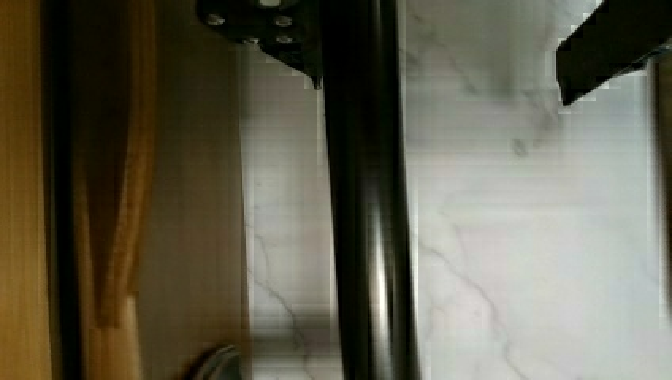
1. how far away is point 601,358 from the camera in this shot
Its depth is about 8.1 in.
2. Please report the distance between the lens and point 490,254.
I'd say 8.2 in.
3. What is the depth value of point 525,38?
Maybe 8.2 in.
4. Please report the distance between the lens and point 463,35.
The camera is 8.3 in from point 463,35.
